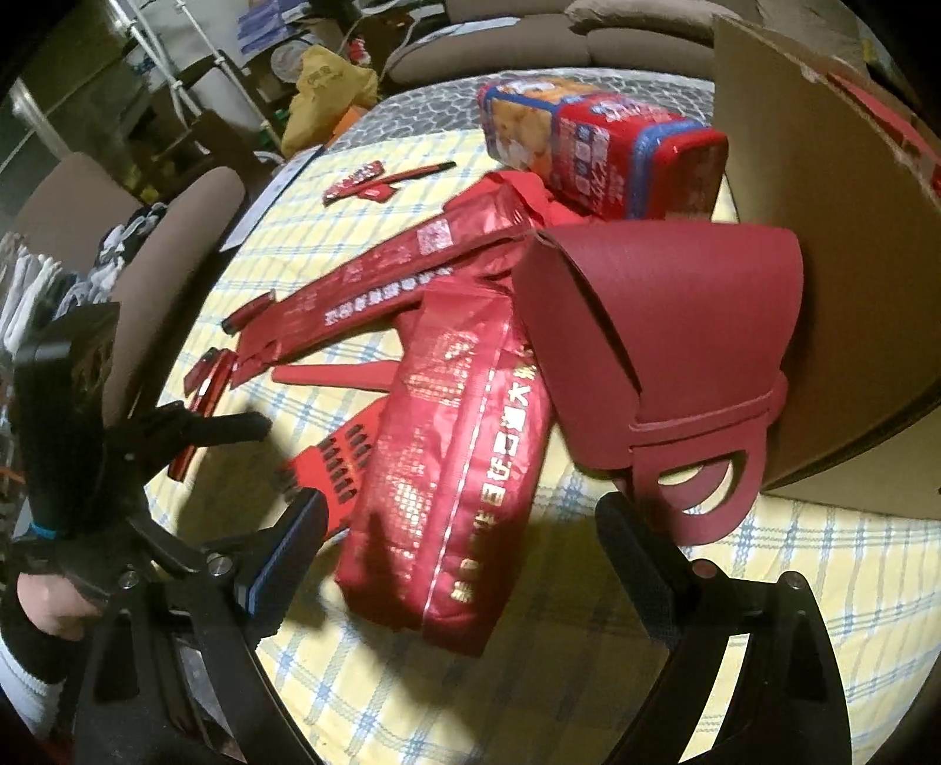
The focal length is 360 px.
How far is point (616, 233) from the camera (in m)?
0.10
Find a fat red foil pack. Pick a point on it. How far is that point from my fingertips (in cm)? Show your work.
Where the fingertips would meet: pixel (465, 489), depth ≈ 12.9 cm
Fat red foil pack: pixel (464, 448), depth ≈ 14.8 cm
Ahead = object depth − fingertip depth = 14.8 − 12.9 = 1.9 cm
Right of the fingertips ≈ 0.0 cm
Down from the fingertips ≈ -1.2 cm
Total distance = √(ahead² + right² + down²) = √(1.9² + 0.0² + (-1.2)²) = 2.2 cm
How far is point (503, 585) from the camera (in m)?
0.13
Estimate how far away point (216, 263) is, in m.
0.68
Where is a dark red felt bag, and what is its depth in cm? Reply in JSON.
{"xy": [658, 330], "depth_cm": 9.4}
